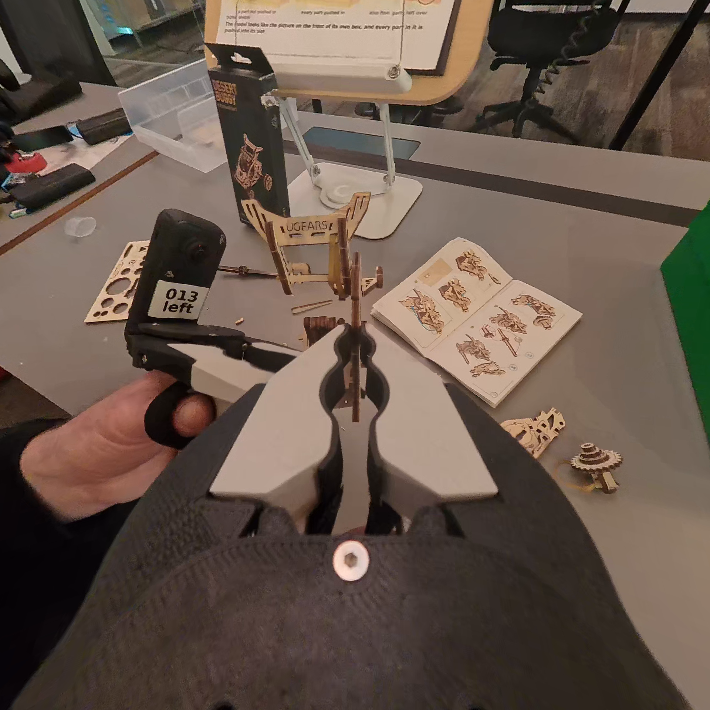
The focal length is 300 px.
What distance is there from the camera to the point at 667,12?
271.1 centimetres

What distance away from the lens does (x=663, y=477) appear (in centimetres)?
25.0

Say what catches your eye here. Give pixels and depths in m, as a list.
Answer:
- punched plywood sheet (115, 285): 0.435 m
- partly built wooden model (307, 229): 0.139 m
- dark kit box (254, 154): 0.384 m
- white document stand (392, 209): 0.473 m
- grey table (577, 215): 0.434 m
- green bin (691, 307): 0.305 m

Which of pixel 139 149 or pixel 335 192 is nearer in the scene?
pixel 335 192

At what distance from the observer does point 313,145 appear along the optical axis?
0.618 metres

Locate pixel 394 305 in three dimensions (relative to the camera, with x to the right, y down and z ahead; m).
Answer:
(0.046, -0.058, 0.351)

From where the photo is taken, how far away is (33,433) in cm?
20.7

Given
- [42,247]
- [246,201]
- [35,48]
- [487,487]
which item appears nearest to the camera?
[487,487]

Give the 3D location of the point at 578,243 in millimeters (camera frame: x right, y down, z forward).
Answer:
(302, -150, 403)

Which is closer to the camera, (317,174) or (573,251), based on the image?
(573,251)

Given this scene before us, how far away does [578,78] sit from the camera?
226.1 centimetres

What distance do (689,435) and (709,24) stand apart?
4.696 m

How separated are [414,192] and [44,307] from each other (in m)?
0.580

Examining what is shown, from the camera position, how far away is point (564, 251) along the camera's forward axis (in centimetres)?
39.8

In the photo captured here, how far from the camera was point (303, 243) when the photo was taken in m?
0.142

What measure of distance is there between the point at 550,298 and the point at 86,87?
1.438 meters

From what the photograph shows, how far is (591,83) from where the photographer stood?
2.199m

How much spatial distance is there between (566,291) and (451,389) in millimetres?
364
